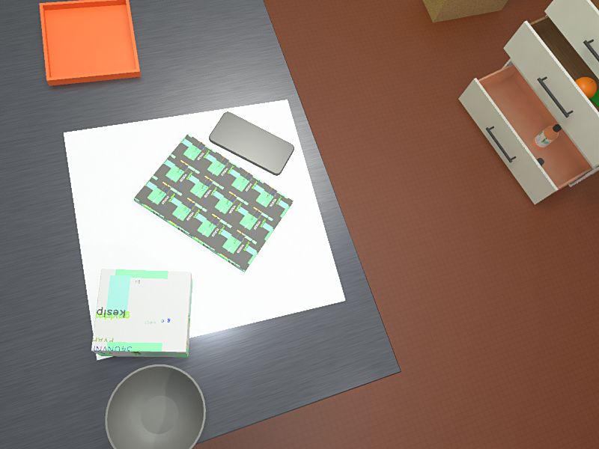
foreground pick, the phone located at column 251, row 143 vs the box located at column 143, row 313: The box.
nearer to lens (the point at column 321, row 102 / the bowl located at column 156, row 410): The bowl located at column 156, row 410.
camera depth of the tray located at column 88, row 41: 107.8 centimetres.
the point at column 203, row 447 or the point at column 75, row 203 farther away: The point at column 203, row 447.
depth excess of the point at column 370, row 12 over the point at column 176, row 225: 142.1 centimetres.
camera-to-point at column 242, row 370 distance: 91.5 centimetres.
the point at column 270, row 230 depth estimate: 99.3 centimetres.
